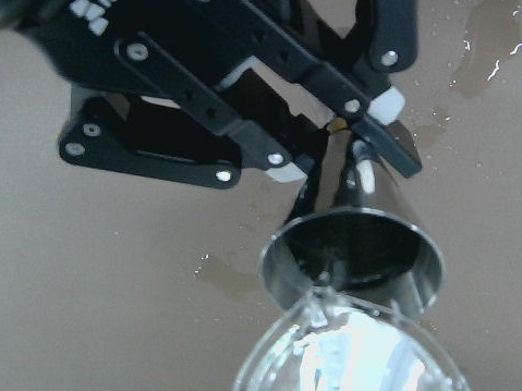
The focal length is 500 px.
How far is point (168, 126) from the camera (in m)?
0.18
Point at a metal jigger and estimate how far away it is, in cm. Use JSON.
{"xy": [352, 239], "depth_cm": 14.5}
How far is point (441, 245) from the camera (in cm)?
34.7
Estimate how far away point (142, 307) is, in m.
0.42
